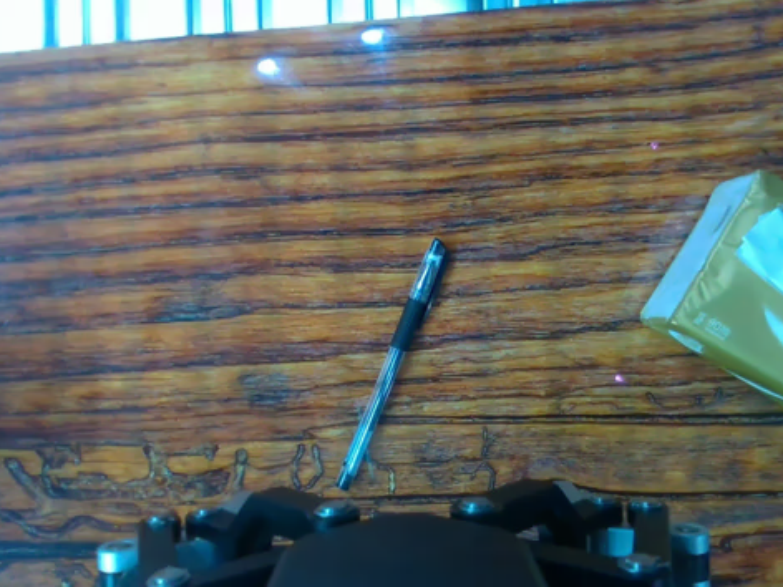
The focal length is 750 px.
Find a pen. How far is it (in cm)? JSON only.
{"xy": [433, 266], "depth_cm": 41.7}
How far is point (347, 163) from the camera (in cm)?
42.3
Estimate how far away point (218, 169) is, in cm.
42.1
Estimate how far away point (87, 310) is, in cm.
42.0
